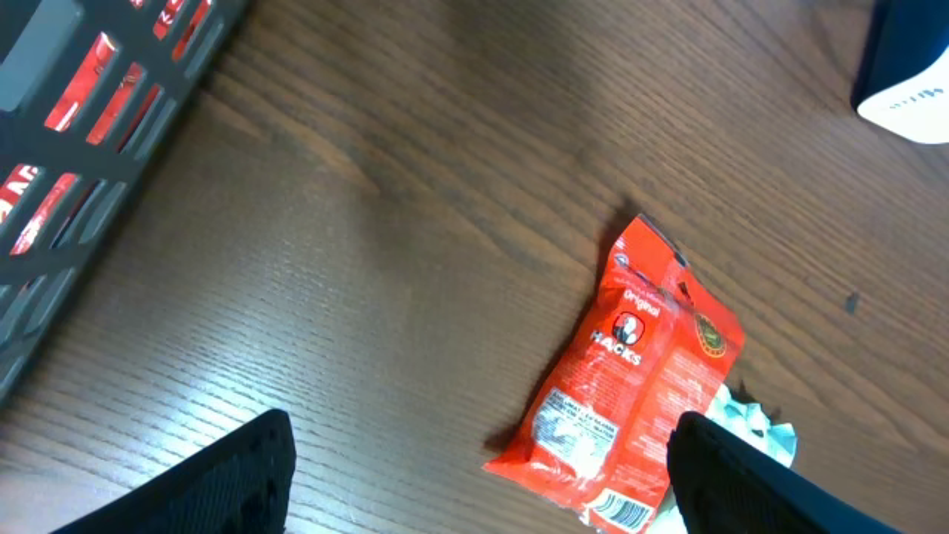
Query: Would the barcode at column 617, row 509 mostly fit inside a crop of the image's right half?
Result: Yes.
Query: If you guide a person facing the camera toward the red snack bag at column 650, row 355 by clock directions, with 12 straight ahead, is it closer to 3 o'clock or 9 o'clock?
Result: 9 o'clock.
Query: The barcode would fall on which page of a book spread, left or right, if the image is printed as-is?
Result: Right.
